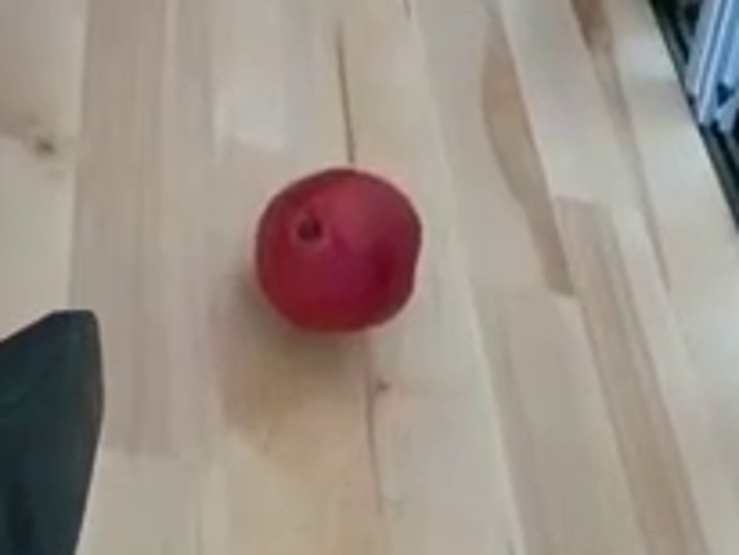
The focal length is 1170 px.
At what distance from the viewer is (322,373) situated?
1.112ft

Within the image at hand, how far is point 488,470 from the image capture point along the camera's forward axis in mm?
347

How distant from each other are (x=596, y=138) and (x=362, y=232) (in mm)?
185

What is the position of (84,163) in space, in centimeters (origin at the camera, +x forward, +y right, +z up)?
(34.0, -8.3, 3.4)

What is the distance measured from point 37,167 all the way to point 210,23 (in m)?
0.10

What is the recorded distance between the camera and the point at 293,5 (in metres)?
0.43

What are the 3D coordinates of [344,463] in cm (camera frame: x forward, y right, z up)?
(32.5, -0.7, -5.0)

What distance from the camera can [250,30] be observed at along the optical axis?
1.342 ft

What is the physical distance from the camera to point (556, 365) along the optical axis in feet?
1.27

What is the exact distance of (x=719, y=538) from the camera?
14.80 inches

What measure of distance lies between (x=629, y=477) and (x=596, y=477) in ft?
0.04

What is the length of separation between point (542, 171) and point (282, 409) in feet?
0.54

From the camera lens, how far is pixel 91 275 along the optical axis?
320 mm

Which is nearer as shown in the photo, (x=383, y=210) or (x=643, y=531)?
(x=383, y=210)

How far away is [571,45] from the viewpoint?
0.50 m

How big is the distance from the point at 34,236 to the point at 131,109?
61mm

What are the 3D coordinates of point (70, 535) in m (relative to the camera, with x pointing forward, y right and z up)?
(0.100, -0.025, -0.021)

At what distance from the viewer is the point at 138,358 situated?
0.31 metres

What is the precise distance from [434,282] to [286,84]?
0.285ft

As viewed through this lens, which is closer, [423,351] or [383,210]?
[383,210]
